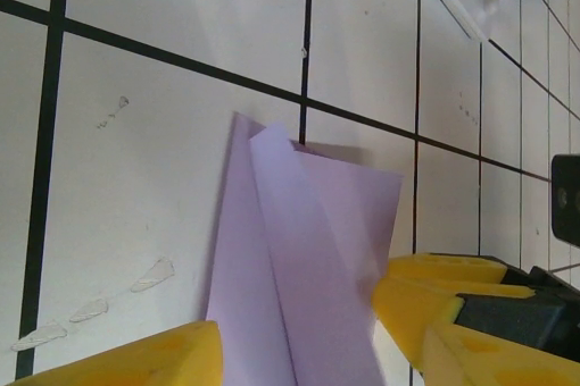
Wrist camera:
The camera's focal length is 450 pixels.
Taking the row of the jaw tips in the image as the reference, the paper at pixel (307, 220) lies above it.
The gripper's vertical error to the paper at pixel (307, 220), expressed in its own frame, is 2 cm down.
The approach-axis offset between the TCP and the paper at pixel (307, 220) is 9 cm.
